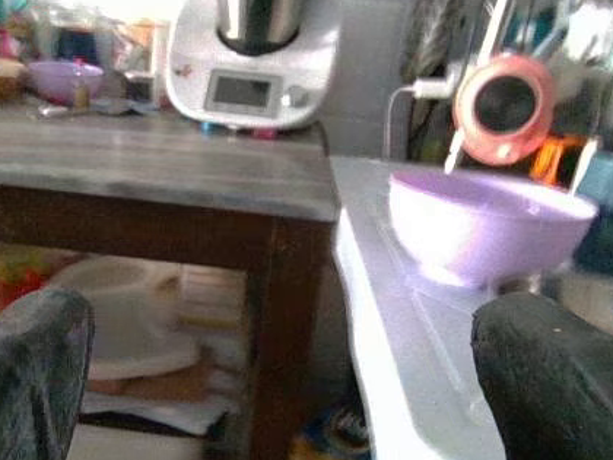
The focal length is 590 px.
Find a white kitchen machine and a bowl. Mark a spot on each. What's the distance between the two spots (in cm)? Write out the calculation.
White kitchen machine: pixel (254, 38), depth ≈ 98.2 cm
Bowl: pixel (475, 228), depth ≈ 37.7 cm
Difference in the image plane ≈ 38.5 cm
Depth difference = 98.2 − 37.7 = 60.5 cm
Total distance = √(difference in the image plane² + depth difference²) = √(38.5² + 60.5²) = 71.7 cm
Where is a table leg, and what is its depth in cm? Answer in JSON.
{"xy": [299, 246], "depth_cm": 64.9}
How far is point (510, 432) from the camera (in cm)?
8.9
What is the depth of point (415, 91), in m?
0.974
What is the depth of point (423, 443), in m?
0.252
